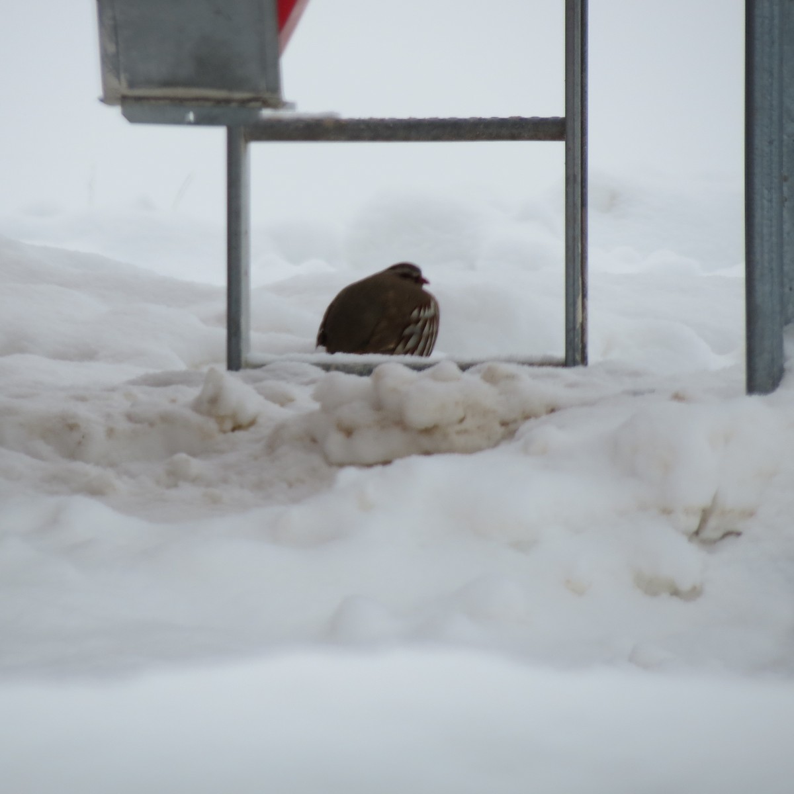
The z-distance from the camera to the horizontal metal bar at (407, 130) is 285 centimeters.
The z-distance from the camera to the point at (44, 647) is 159 centimeters.
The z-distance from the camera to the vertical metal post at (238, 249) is 286 centimeters.
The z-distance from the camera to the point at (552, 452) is 188 centimeters.
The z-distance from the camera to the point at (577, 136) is 283 centimeters.
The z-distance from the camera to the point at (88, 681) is 154 centimeters.
